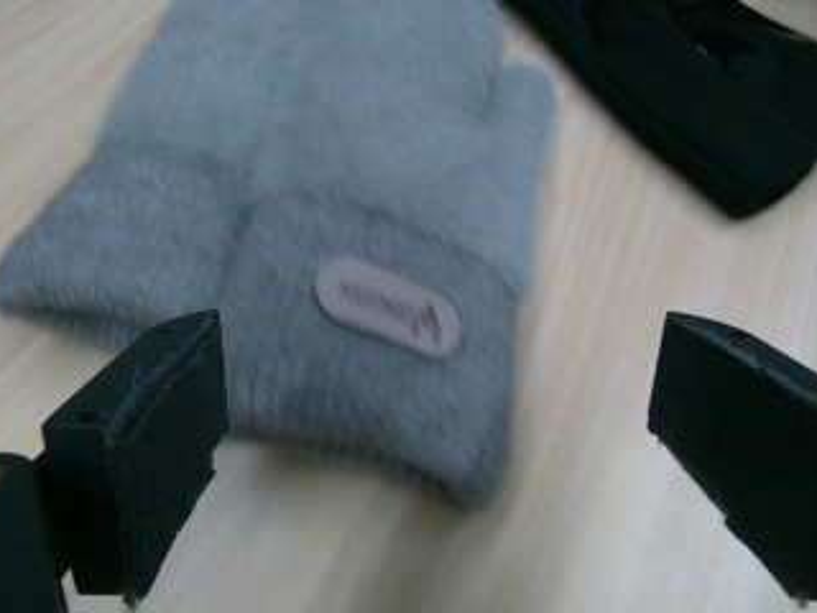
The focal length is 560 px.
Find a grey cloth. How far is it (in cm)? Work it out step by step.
Pixel: (269, 172)
Edge pixels: (104, 135), (530, 269)
Apparent size = √((530 − 104)² + (269 − 135)²) = 447 px
Physical size ≈ 14.6 cm
Depth = focal length × physical size ÷ apparent size = 560 × 14.6 ÷ 447 = 18.3 cm
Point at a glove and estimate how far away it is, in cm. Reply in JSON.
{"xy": [739, 95], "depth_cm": 20.9}
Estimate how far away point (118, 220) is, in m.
0.154
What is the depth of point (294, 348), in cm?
13.8
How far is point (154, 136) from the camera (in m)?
0.175
